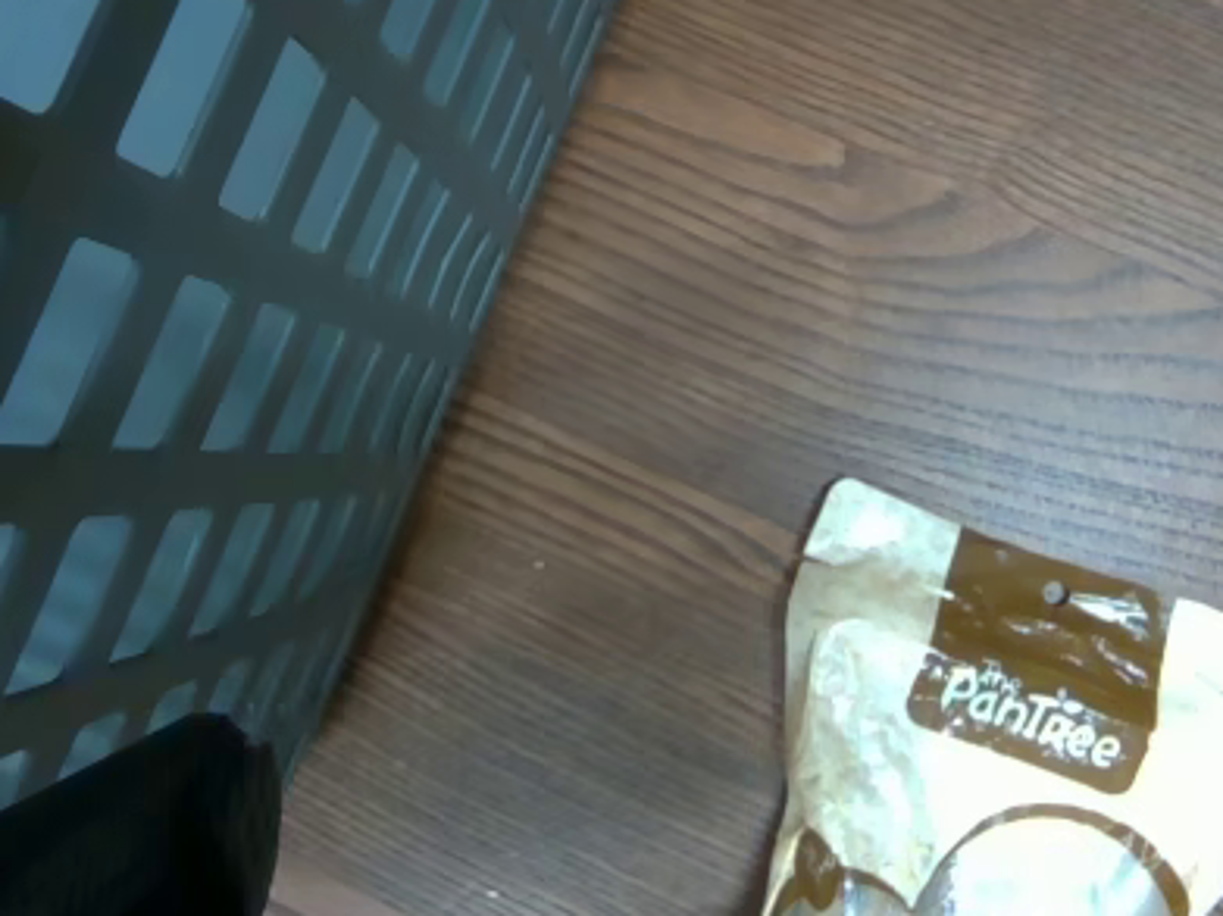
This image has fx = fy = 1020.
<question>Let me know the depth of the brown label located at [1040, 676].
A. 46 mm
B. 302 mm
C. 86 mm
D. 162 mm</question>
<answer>B.</answer>
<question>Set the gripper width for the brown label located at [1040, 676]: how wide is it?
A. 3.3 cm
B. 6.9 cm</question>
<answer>B.</answer>
